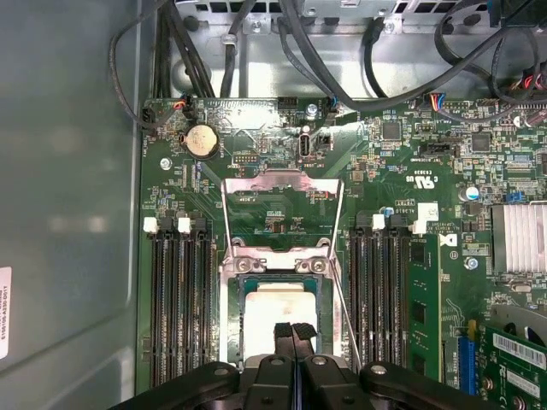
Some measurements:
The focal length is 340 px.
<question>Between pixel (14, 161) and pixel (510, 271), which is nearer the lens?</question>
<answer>pixel (14, 161)</answer>
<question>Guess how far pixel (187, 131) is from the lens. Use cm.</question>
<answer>21.5</answer>
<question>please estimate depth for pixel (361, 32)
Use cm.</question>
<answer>23.7</answer>
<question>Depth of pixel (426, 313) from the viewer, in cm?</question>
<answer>18.9</answer>
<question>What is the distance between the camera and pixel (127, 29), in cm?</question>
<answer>19.2</answer>
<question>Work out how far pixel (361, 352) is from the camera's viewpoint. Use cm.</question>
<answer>21.1</answer>
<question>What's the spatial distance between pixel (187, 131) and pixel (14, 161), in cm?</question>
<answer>11.2</answer>
